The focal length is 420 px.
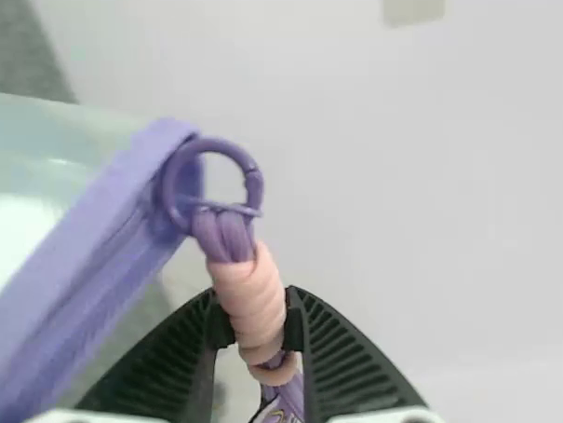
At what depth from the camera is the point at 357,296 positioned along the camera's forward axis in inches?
22.76

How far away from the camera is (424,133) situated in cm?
45.2

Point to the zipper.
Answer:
[85, 266]

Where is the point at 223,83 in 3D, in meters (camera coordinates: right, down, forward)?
(-0.059, -0.132, 0.433)

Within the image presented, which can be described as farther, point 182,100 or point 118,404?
point 182,100

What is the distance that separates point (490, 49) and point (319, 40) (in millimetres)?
166

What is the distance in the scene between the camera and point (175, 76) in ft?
1.431

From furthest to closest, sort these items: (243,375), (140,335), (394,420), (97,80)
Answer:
1. (243,375)
2. (140,335)
3. (97,80)
4. (394,420)

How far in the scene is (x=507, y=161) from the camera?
0.466 m

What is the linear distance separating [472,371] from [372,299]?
22.3 cm

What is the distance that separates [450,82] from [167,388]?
42.4cm

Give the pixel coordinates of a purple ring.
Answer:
(212, 176)

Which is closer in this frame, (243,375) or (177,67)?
(177,67)

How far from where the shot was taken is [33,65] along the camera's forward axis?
39.8cm

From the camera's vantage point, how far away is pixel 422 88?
427 millimetres

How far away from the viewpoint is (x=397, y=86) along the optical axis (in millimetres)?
427

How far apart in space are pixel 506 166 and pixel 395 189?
12.4cm

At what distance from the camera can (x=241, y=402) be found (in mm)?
661

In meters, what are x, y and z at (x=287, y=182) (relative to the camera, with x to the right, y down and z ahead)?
(0.007, -0.034, 0.489)
